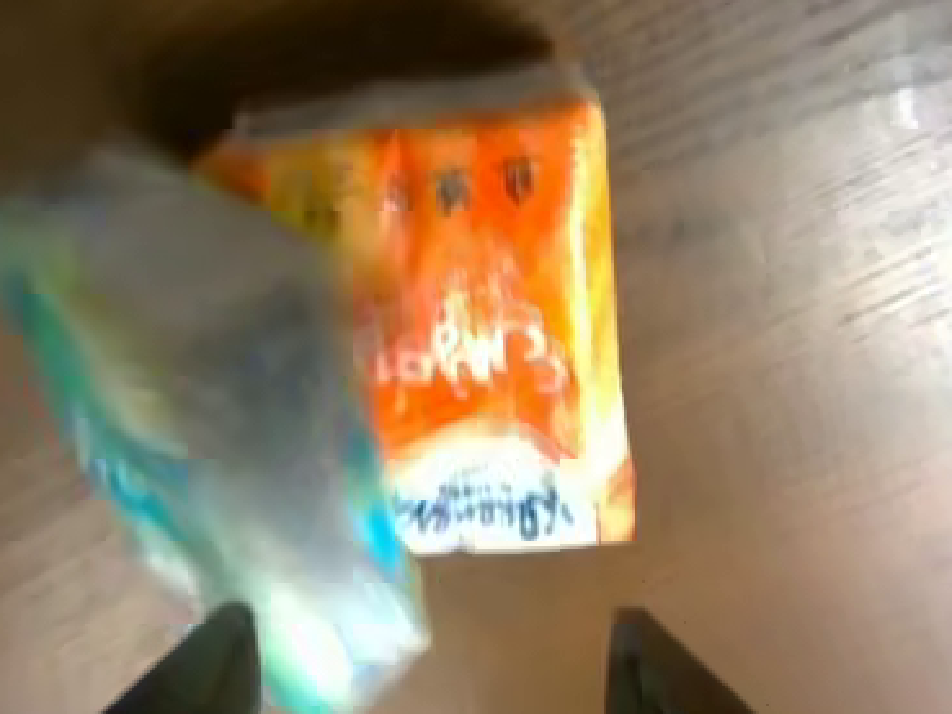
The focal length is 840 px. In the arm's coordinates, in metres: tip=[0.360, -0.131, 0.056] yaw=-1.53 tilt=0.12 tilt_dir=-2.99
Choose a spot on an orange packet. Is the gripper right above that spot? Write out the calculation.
Orange packet: at (439, 176)
Going straight down, the gripper lands at: (425, 440)
Gap right in the image ~ 0.002 m
Gap up in the image ~ 0.041 m
Image right, in the arm's axes = (cos(yaw), sin(yaw)) = (cos(-1.53), sin(-1.53)) = (0.041, -0.999)
Image up, in the arm's axes = (-sin(yaw), cos(yaw)) = (0.999, 0.041)
Move = gap right * image right + gap up * image up = 0.002 * (0.041, -0.999) + 0.041 * (0.999, 0.041) = (0.041, 0.000) m
Target = tip + move = (0.360, -0.131) + (0.041, 0.000) = (0.401, -0.131) m
Length of the move = sqrt(0.041**2 + 0.000**2) = 0.041 m
Lined up (within 0.02 m)? 0.041 >= 0.02, so no
